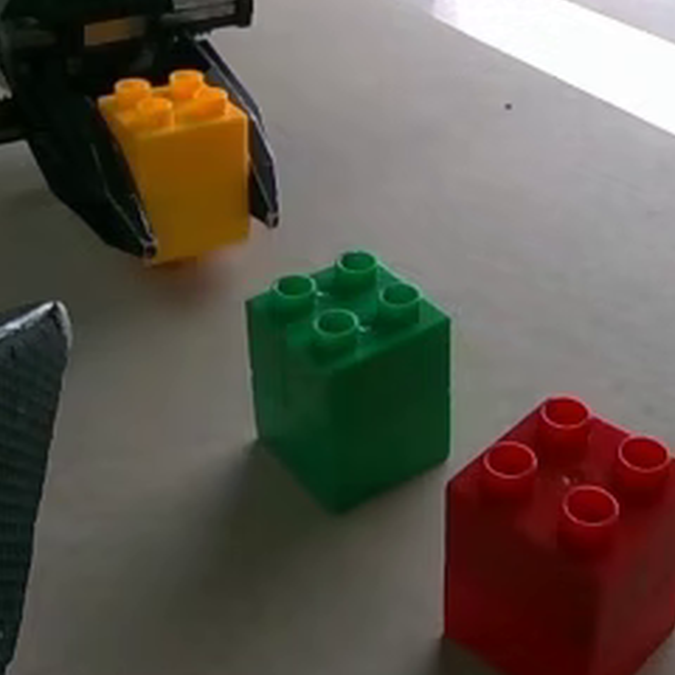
1. To move the view from the red cube seen at (x=575, y=513) over to the green cube seen at (x=350, y=344), should the frame pan right or left? Format: JSON
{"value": "left"}
2. Which way, right or left in the camera view, would the yellow cube seen at (x=181, y=133) need to slide to close the horizontal gap with the green cube seen at (x=350, y=344)? Format: JSON
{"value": "right"}
3. In a pixel editor, which arrow, left or right, would you hold to drag a marker placed on the red cube seen at (x=575, y=513) over to the yellow cube seen at (x=181, y=133)? Format: JSON
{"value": "left"}
4. If someone denied that the red cube seen at (x=575, y=513) is nearer the camera than the yellow cube seen at (x=181, y=133), would they be wrong or right? Format: JSON
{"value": "wrong"}
5. Would the yellow cube seen at (x=181, y=133) need a longer hook than the red cube seen at (x=575, y=513) to pull it in to the camera? Format: JSON
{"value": "yes"}
